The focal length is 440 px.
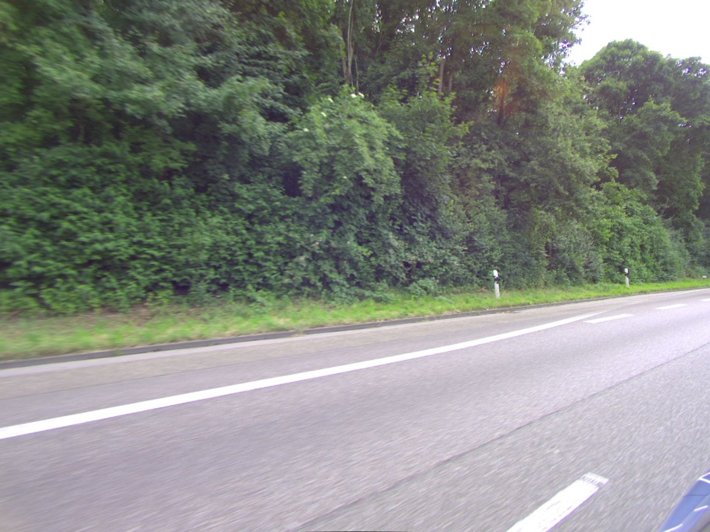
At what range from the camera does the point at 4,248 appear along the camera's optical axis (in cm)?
831

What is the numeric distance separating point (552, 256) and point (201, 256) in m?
18.9

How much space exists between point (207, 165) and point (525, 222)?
14.3 meters

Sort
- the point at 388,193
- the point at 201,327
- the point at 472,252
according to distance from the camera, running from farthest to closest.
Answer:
1. the point at 472,252
2. the point at 388,193
3. the point at 201,327

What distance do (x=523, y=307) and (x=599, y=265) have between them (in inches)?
476

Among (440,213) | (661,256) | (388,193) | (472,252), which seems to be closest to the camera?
(388,193)

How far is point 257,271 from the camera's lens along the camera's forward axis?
38.3 feet

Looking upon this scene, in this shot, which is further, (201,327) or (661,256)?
(661,256)

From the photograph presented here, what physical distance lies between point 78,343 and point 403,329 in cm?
613

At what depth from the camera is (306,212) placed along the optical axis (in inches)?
483

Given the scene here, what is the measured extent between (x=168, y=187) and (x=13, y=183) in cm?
320

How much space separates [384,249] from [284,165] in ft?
13.3

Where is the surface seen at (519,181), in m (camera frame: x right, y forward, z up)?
(7.58, 20.18, 3.77)

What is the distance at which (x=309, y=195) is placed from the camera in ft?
45.5

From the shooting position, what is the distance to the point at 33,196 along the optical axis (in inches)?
359

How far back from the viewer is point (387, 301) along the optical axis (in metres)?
13.3

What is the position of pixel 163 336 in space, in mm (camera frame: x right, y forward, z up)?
(-3339, 7753, -1185)

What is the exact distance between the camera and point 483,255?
18.1m

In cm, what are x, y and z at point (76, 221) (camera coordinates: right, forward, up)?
(-598, 954, 92)

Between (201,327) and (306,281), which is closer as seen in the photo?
(201,327)

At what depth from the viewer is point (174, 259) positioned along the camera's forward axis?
10.5 meters

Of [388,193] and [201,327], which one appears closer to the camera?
[201,327]

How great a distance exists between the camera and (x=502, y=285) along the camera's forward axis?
1891cm
